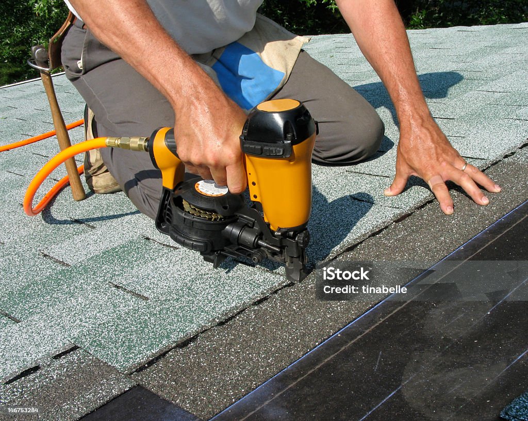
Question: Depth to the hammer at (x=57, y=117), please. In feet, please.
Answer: 5.2 feet

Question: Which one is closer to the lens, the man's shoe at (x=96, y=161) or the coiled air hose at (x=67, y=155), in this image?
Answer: The coiled air hose

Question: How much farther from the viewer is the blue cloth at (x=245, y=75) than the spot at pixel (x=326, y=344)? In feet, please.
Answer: 1.5 feet

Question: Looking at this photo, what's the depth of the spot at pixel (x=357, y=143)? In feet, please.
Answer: 5.2 feet

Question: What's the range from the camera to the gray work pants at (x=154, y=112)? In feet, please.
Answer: 4.8 feet

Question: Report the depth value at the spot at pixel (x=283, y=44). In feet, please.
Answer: 5.5 feet

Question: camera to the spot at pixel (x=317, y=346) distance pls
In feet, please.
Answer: 3.8 feet

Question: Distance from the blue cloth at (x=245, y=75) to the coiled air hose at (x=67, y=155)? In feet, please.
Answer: 1.4 feet

